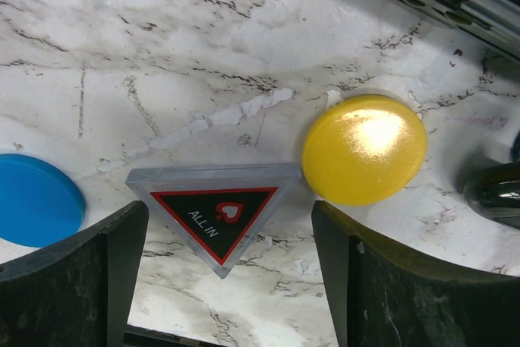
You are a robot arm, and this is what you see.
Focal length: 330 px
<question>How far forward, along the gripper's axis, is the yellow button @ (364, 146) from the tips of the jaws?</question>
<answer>Roughly 0.4 inches ahead of the tips.</answer>
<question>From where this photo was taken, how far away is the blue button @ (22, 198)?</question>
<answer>I'd say 5.6 inches.</answer>
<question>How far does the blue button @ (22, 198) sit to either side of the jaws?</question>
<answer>Probably 3.6 inches left.</answer>
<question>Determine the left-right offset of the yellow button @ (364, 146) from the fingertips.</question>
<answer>Probably 2.1 inches right.</answer>
